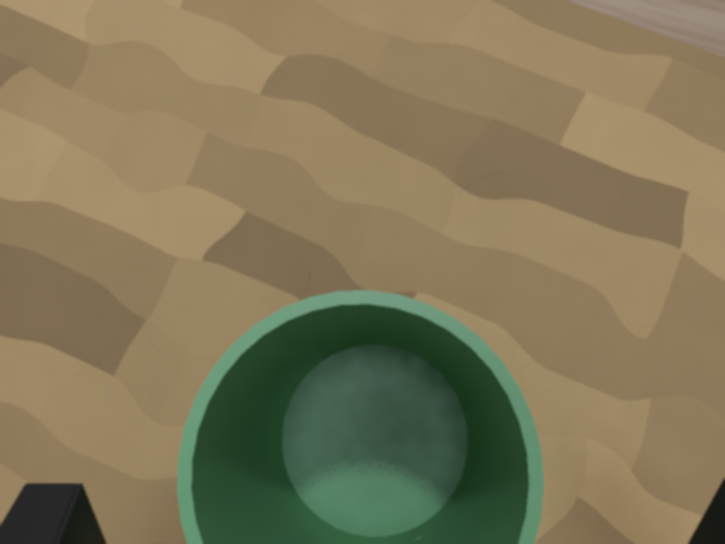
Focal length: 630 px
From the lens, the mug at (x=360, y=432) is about two hundred thirty-six millimetres away.
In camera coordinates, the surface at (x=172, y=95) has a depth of two hundred seventy-one millimetres.
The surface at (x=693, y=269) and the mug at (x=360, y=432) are one hundred forty-four millimetres apart.
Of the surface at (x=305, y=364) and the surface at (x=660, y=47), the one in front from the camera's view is the surface at (x=305, y=364).
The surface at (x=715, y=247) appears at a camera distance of two hundred forty-seven millimetres.
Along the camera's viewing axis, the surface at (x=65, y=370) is two hundred fifty millimetres out.
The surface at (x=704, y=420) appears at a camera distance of two hundred thirty-four millimetres.
